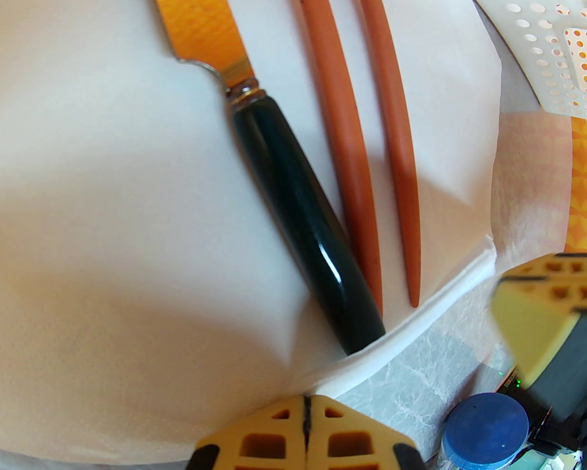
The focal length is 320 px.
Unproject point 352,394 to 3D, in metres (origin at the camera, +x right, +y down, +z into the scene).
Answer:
(0.022, 0.059, 0.105)

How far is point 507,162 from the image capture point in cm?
14.8

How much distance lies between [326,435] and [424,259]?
72mm

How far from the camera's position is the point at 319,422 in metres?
0.068

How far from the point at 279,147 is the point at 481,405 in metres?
0.231

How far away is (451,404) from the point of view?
0.585ft

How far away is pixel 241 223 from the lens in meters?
0.068

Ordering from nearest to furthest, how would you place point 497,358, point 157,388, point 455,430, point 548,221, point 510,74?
point 157,388 → point 510,74 → point 455,430 → point 497,358 → point 548,221

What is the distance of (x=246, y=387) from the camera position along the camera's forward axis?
0.250ft

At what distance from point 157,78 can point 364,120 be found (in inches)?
2.14

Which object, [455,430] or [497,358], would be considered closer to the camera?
[455,430]

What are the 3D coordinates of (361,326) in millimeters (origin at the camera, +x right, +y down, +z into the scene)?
(18, 24, 79)

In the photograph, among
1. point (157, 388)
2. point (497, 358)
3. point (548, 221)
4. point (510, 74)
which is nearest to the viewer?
point (157, 388)

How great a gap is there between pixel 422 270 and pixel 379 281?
0.031 m

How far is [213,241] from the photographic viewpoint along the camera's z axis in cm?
6.5

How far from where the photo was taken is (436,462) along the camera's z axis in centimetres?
17.6

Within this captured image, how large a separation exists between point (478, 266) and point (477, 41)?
11.6cm

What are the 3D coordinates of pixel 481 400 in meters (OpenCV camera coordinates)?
(0.142, 0.123, 0.180)

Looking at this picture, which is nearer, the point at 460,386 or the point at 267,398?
the point at 267,398

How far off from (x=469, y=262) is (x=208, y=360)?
12.4 cm

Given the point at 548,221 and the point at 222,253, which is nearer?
the point at 222,253

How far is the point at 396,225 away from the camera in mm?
95

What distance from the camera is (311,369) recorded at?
88mm
